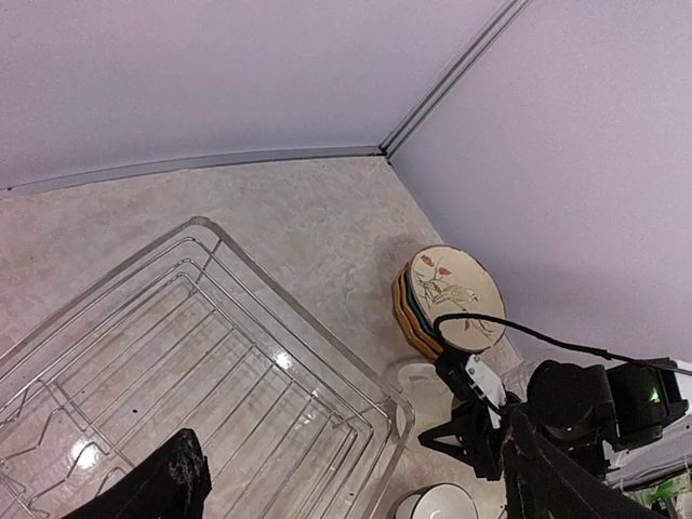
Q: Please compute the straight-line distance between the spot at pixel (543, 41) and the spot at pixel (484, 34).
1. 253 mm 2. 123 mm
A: 2. 123 mm
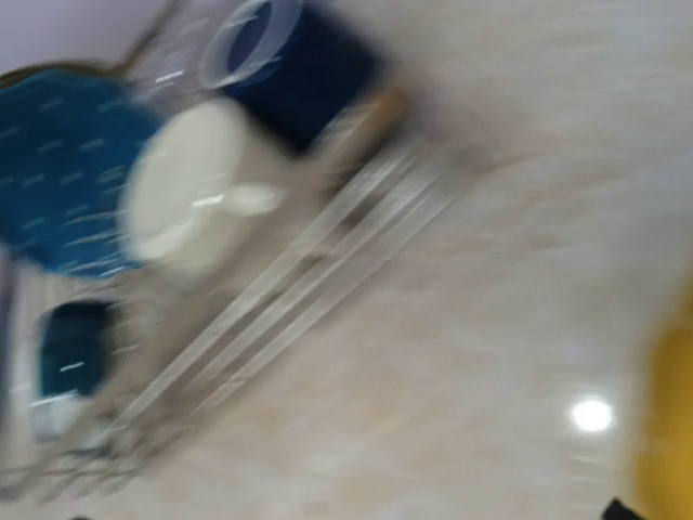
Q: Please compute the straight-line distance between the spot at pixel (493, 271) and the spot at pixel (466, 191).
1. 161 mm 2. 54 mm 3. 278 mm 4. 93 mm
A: 2. 54 mm
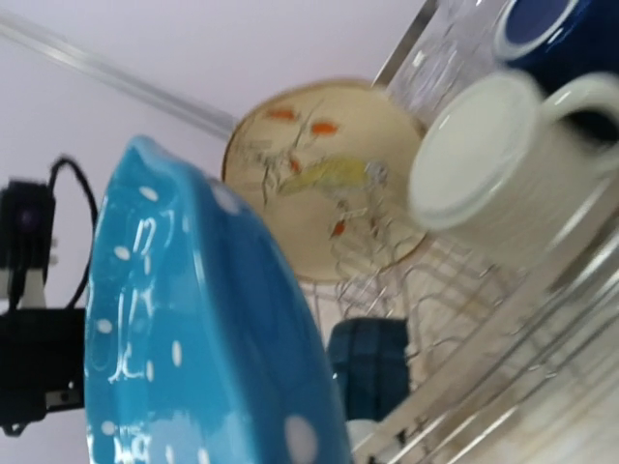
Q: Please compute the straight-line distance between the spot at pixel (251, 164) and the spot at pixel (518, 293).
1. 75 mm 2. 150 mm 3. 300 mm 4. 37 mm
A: 3. 300 mm
